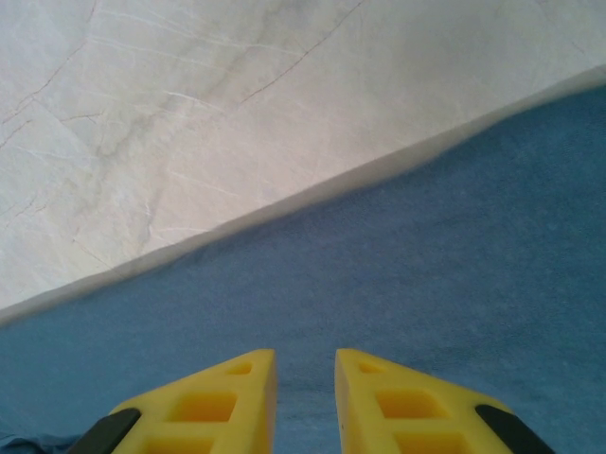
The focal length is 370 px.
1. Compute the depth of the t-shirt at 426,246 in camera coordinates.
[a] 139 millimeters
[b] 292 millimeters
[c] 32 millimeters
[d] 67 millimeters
[a]
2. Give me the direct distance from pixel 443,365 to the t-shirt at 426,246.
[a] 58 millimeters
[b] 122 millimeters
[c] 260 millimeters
[a]
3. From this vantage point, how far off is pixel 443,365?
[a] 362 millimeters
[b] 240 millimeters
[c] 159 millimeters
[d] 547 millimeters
[c]
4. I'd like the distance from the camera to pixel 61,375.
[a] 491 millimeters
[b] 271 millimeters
[b]
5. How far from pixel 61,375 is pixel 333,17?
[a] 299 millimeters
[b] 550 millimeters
[a]
